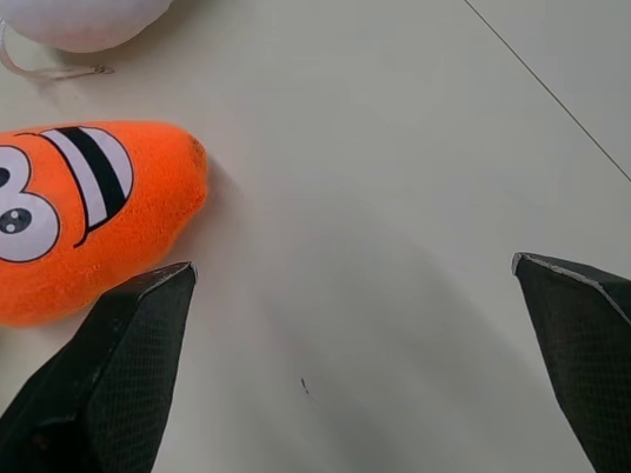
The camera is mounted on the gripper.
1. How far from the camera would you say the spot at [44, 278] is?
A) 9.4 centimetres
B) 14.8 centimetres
B)
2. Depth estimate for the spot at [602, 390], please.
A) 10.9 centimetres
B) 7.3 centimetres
B)
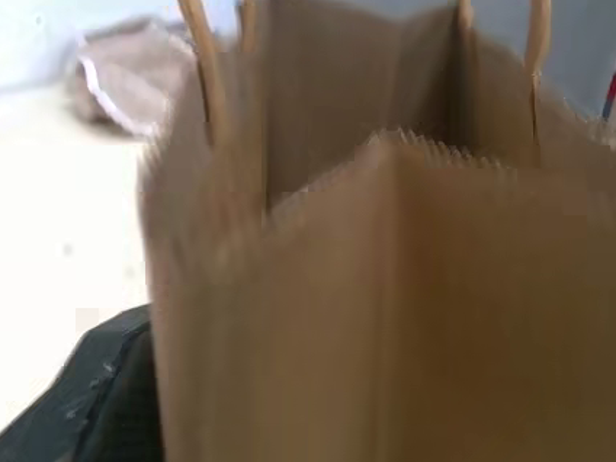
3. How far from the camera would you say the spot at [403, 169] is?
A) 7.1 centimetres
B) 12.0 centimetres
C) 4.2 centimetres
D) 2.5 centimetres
A)
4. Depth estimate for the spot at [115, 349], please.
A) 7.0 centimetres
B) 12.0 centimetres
A)
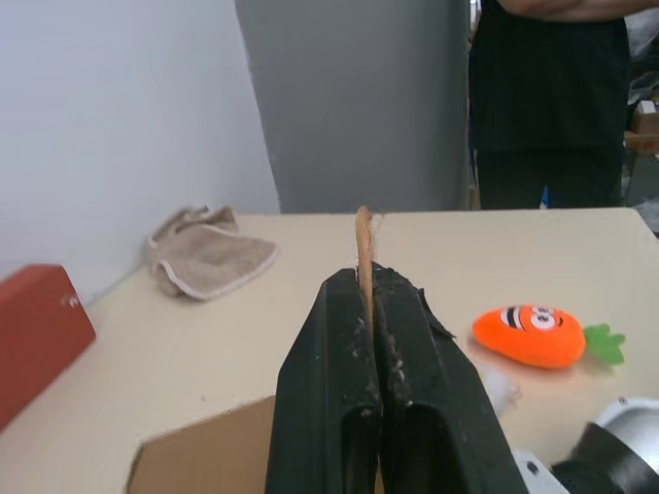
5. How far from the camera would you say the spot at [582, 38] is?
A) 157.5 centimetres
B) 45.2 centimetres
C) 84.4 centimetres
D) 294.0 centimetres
C)
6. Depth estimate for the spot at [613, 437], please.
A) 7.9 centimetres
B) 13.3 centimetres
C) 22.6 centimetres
C)
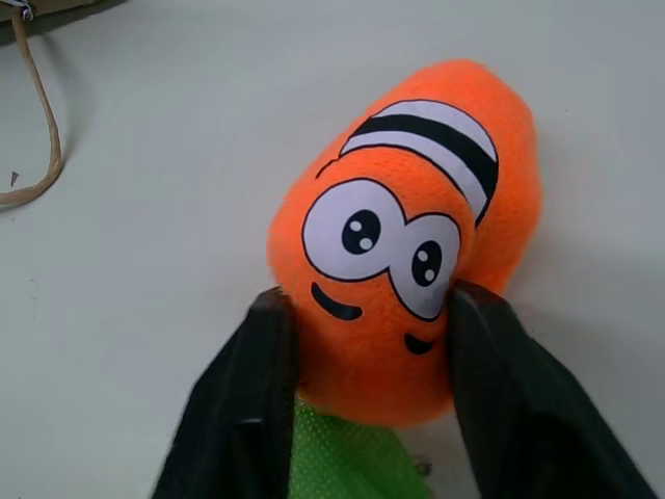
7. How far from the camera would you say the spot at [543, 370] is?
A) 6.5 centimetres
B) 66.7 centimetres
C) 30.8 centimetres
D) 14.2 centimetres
A)
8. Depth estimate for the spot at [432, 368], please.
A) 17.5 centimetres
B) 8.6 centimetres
B)
